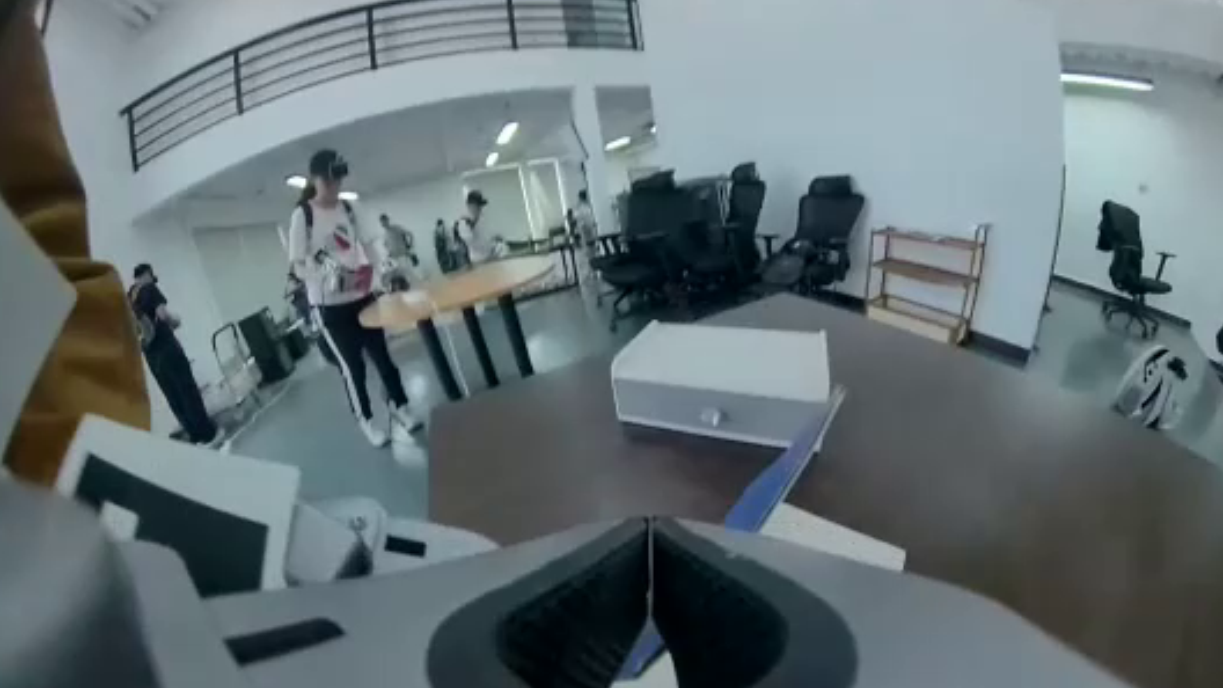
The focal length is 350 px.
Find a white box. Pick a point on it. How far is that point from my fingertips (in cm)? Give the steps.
Where the fingertips would meet: at (628, 517), depth ≈ 10.7 cm
White box: at (705, 378), depth ≈ 39.1 cm
Forward = object depth - fingertip depth = 39.1 - 10.7 = 28.4 cm
Right of the fingertips ≈ 7.0 cm
Down from the fingertips ≈ -2.4 cm
Distance = √(forward² + right² + down²) = √(28.4² + 7.0² + (-2.4)²) = 29.3 cm
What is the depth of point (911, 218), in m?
1.935
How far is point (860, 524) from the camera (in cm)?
26.7
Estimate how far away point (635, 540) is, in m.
0.093
